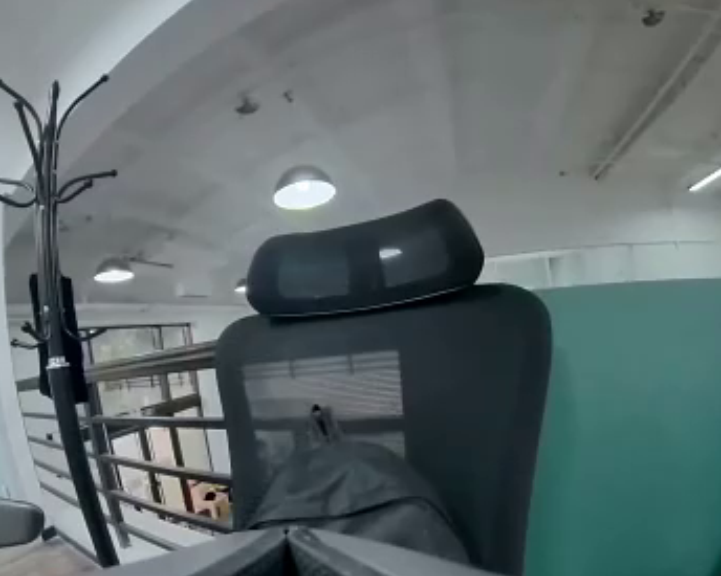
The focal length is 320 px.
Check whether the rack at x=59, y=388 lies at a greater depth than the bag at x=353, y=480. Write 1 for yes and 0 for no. 1
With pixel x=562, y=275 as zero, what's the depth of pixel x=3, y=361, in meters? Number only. -4.305
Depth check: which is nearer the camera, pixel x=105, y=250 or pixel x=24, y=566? pixel x=24, y=566
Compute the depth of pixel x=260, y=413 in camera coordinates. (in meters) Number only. 0.446
